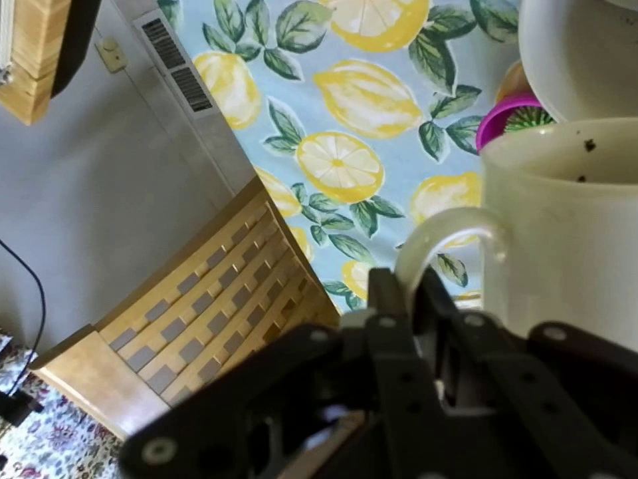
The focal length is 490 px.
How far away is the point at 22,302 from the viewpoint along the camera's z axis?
120.7 centimetres

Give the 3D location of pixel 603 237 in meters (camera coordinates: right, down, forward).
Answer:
(0.077, -0.001, 0.132)

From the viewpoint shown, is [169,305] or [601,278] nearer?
[601,278]

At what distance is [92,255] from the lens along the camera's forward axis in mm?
1383

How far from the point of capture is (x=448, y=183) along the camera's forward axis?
38.9 cm

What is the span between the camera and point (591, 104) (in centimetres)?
25.0

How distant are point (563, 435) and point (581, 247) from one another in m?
0.074

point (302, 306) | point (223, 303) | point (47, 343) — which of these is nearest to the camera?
point (223, 303)

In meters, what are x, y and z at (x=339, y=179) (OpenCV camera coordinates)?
(0.018, -0.054, 0.439)

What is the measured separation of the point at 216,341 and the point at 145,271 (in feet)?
2.413

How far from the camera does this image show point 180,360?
843mm

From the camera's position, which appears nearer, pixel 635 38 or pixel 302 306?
pixel 635 38

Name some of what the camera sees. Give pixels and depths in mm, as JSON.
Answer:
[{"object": "round white bowl", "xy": [589, 72], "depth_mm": 255}, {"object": "glossy white cylindrical mug", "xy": [609, 265], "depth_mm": 134}]

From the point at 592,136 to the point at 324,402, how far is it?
0.468ft

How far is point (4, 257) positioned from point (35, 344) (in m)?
0.237

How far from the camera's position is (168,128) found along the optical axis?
5.148 ft

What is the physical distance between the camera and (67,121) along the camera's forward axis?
129.4cm

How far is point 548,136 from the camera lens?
0.186 metres
